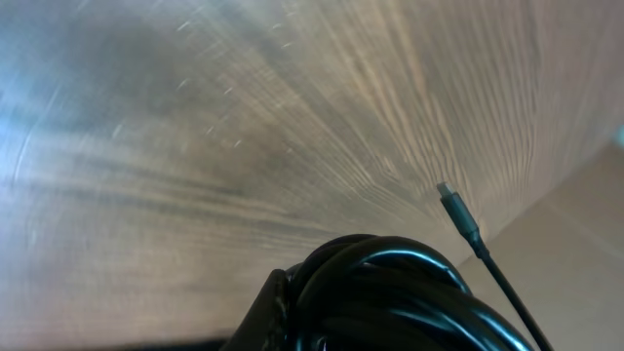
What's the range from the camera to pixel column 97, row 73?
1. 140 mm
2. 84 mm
1
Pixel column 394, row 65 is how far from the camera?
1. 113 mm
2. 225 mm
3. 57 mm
2
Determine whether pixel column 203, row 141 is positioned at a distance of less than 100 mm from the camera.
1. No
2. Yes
1
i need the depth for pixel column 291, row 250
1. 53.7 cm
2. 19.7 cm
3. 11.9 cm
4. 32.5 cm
4
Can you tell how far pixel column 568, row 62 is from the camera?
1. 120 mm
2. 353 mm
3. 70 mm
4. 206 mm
2
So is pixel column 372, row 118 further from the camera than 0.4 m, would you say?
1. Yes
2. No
2
